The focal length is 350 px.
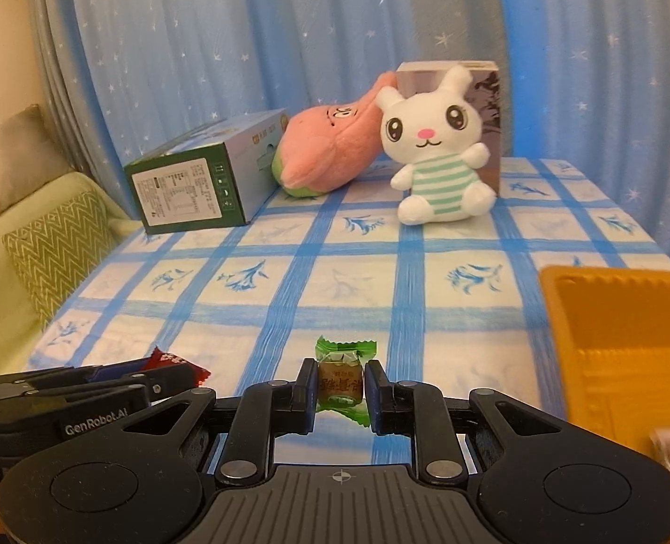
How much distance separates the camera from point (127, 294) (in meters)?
0.407

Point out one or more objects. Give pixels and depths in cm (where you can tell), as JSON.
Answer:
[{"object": "orange tray", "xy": [633, 335], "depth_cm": 20.9}, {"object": "green-wrapped candy", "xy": [342, 372], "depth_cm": 13.4}, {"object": "grey box", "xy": [483, 110], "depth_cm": 39.2}, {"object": "red candy", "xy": [170, 359]}]

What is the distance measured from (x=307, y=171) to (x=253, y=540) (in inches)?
18.17

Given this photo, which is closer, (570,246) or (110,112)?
(570,246)

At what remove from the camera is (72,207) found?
966 millimetres

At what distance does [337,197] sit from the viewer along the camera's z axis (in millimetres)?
529

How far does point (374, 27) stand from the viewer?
60.4cm

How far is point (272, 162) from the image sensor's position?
0.537 metres

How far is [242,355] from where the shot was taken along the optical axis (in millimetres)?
297

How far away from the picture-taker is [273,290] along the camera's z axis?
0.362m

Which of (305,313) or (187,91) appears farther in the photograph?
(187,91)

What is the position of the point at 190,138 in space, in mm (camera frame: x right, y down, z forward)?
(-248, -230, 536)

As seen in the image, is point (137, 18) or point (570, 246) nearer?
point (570, 246)

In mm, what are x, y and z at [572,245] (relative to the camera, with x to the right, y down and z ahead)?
(274, -33, 340)

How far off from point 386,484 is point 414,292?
28.3 cm

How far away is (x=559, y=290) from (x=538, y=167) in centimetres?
43.3

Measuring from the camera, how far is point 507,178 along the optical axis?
20.10 inches

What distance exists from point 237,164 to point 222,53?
1.534 feet
